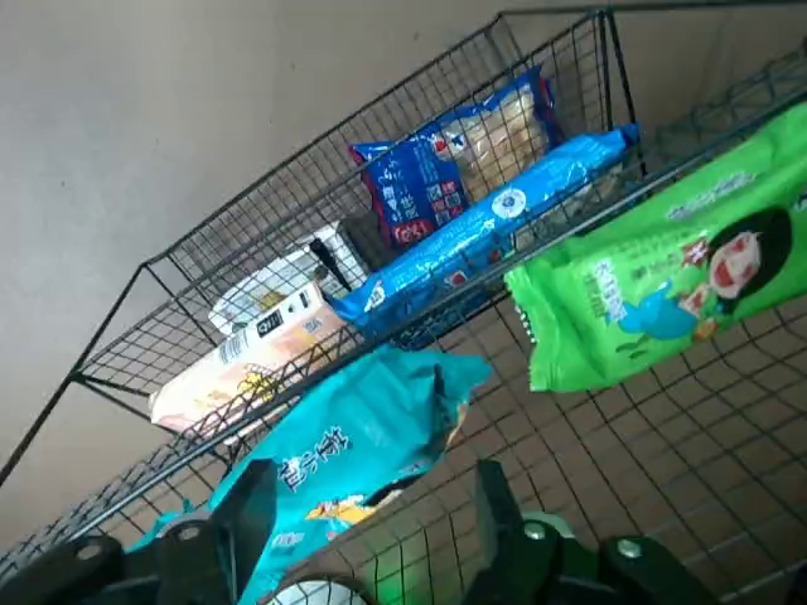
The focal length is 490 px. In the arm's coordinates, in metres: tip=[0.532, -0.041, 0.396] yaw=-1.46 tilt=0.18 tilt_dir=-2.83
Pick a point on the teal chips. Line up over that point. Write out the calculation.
Teal chips: pixel (358, 434)
Spot straight below the gripper: (378, 475)
Offset right in the image ≈ -0.005 m
Offset up in the image ≈ 0.017 m
Image right, in the arm's axes = (cos(yaw), sin(yaw)) = (cos(-1.46), sin(-1.46)) = (0.111, -0.994)
Image up, in the arm's axes = (-sin(yaw), cos(yaw)) = (0.994, 0.111)
Move = offset right × image right + offset up × image up = -0.005 × (0.111, -0.994) + 0.017 × (0.994, 0.111) = (0.016, 0.007) m
Target = tip + move = (0.532, -0.041) + (0.016, 0.007) = (0.548, -0.034) m
Length of the move = √(0.016² + 0.007²) = 0.017 m
Lined up to begin with (within 0.02 m)? 0.017 < 0.02, so yes
